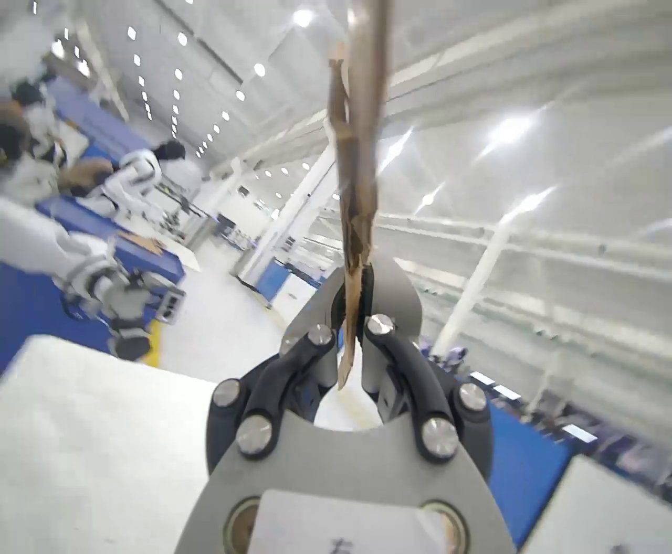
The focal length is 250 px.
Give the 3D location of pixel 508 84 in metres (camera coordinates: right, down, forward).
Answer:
(2.278, -2.515, 3.366)

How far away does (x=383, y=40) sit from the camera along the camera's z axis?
67 millimetres

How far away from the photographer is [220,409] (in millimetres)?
70

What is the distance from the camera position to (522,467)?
2.153 metres

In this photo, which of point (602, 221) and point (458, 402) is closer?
point (458, 402)

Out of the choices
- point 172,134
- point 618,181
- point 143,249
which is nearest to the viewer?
point 143,249

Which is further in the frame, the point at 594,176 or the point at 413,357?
the point at 594,176

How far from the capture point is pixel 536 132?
343.1cm

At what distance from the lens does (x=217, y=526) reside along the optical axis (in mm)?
46

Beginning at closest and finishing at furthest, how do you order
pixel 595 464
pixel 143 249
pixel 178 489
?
1. pixel 178 489
2. pixel 143 249
3. pixel 595 464

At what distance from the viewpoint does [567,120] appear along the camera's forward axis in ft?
10.253

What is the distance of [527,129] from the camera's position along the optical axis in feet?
11.420

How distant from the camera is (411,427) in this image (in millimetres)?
62

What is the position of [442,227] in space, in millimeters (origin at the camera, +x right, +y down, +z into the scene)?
(2084, -797, 5290)

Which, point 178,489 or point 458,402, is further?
point 178,489

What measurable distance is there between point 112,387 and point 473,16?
4777mm

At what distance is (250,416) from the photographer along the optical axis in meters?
0.064

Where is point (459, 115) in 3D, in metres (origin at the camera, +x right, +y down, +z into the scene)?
(1.872, -2.424, 4.001)

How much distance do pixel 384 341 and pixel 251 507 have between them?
54 millimetres

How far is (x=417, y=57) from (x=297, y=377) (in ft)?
16.562

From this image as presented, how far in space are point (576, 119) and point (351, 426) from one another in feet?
15.609

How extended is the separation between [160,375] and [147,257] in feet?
2.751

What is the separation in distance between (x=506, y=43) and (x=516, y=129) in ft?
3.751
